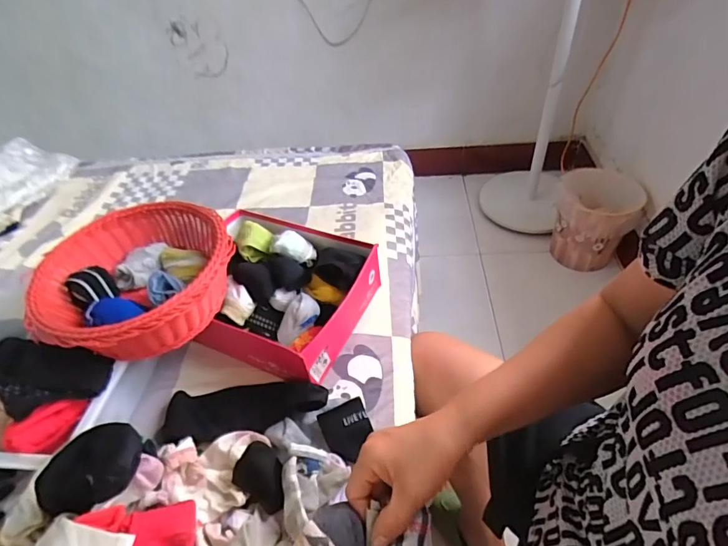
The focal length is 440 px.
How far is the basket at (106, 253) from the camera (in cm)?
66.3
